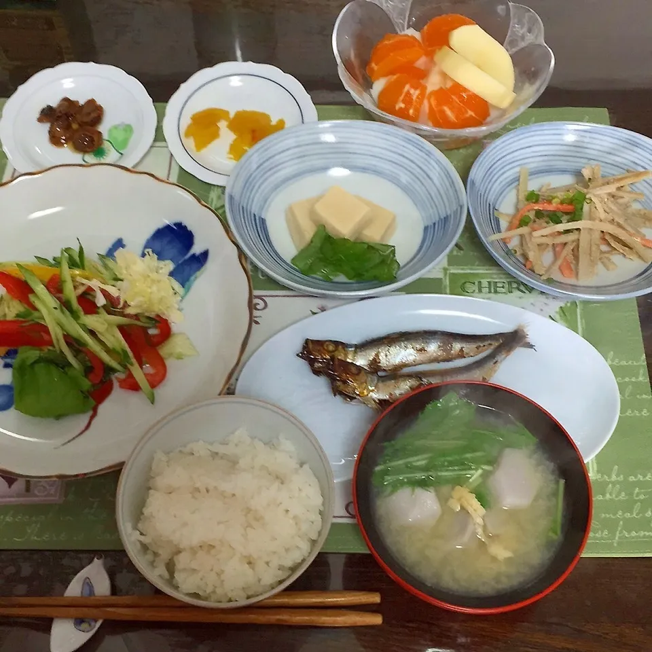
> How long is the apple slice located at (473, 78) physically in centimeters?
around 5.8 cm
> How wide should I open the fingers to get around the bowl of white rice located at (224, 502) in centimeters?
I'd say 10.6 cm.
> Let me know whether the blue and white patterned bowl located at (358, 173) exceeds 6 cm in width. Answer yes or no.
yes
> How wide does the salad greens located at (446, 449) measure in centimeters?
It's about 8.0 cm across.
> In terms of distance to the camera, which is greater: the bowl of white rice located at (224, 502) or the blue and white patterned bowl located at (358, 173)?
My answer is the blue and white patterned bowl.
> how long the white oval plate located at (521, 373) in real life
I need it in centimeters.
It's 20.6 cm long.
